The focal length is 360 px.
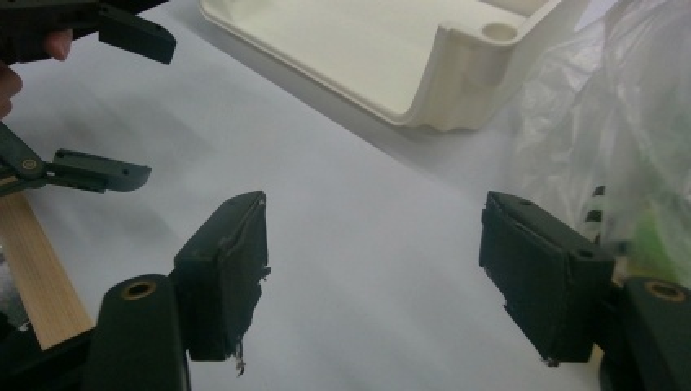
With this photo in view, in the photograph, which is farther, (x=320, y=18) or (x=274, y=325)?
(x=320, y=18)

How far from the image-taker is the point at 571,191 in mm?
155

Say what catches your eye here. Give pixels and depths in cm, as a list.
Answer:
- tray (391, 49): 29.3 cm

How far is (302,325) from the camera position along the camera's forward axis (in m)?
0.177

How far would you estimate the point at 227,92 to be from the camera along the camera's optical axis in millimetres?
277

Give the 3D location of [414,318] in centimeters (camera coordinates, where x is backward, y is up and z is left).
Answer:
(-17.5, -6.1, -3.5)

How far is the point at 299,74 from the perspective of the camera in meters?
0.283

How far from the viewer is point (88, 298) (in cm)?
18.9

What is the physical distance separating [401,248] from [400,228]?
0.040 ft

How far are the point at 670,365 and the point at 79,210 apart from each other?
27.4 centimetres

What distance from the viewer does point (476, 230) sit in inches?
7.85

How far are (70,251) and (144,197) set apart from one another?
0.161 ft

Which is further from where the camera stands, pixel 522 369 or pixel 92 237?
pixel 92 237

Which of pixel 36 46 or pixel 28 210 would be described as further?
pixel 28 210

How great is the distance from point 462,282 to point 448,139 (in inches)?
3.88

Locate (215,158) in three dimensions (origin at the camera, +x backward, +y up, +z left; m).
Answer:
(-0.240, 0.025, 0.087)

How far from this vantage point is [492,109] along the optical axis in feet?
0.747

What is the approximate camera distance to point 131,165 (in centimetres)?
18.7
